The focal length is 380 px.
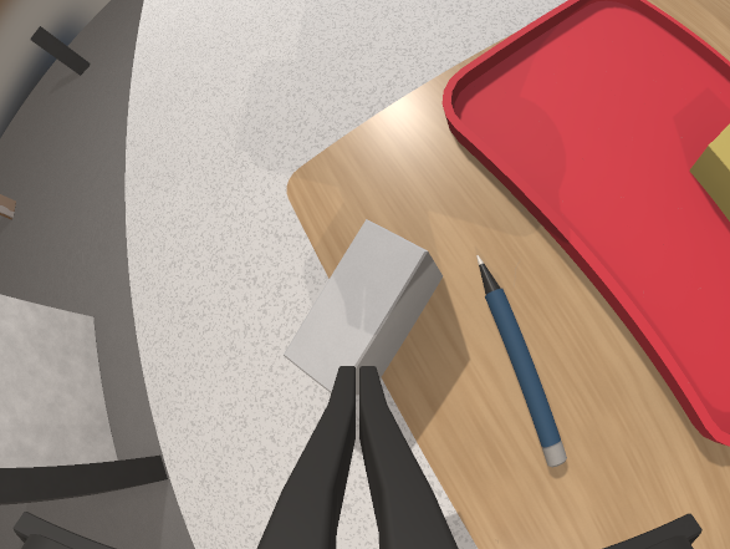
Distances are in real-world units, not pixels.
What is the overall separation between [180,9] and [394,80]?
37.1 cm

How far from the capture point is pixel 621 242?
0.470 feet

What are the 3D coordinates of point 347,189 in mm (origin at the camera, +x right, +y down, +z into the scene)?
(-9, -46, 201)

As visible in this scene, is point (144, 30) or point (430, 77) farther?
point (144, 30)

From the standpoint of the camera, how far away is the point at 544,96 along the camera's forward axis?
172 millimetres

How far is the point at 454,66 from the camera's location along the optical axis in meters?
0.198

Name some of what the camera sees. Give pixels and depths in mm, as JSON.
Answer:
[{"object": "box", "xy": [365, 306], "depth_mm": 138}, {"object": "tray", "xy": [629, 187], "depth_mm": 146}, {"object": "pen", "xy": [524, 369], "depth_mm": 142}]

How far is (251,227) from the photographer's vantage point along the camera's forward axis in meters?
0.218

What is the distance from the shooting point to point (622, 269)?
0.141 meters

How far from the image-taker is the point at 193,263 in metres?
0.229

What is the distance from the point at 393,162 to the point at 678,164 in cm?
15.3

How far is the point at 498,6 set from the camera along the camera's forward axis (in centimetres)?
20.0

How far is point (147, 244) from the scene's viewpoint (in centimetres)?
25.2

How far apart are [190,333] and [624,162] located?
0.261 m

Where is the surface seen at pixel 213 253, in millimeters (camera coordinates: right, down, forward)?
(-95, -13, 225)

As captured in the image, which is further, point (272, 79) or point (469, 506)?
point (272, 79)

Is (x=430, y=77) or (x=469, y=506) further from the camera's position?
(x=430, y=77)

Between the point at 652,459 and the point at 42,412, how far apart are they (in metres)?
1.413
